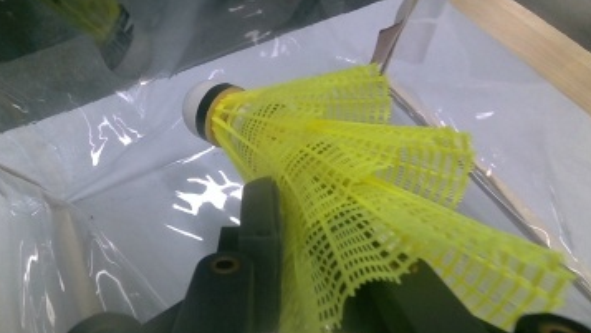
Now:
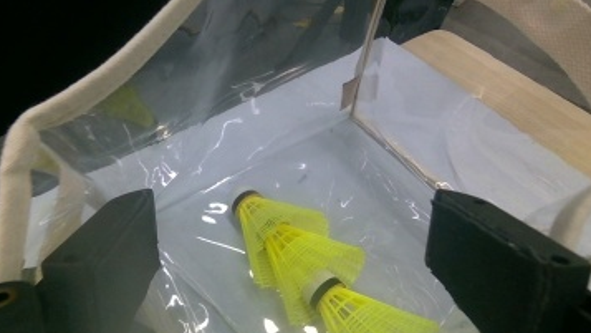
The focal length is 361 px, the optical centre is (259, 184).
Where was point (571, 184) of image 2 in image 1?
out of view
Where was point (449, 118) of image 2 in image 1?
[503, 93]
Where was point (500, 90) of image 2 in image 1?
[561, 65]
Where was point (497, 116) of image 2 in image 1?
[564, 97]
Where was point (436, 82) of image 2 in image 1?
[487, 46]
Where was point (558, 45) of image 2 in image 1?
out of view
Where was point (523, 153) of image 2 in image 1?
out of view
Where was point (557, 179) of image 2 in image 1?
out of view
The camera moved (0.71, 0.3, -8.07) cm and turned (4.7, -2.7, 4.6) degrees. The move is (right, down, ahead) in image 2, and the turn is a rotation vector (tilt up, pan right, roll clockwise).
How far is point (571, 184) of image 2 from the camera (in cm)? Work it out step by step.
In image 1: out of view, so can't triangulate
Depth ≈ 29.6 cm
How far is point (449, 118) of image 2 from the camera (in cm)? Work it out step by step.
In image 1: (503, 93)
Lens distortion: small
With the camera's turn undone = (503, 93) rotated by (-4.7, 2.7, -4.6) degrees = (516, 101)
Disparity in x = 516 - 449 = 67 px
Pixels from centre = 516 - 259 = 257 px
Depth = (focal length · move right - pixels from centre · move ahead) / disparity = (361 · 0.71 - 257 · (-8.07)) / 67 = (256.31 - (-2073.99)) / 67 = 2330.3 / 67 = 34.8 cm
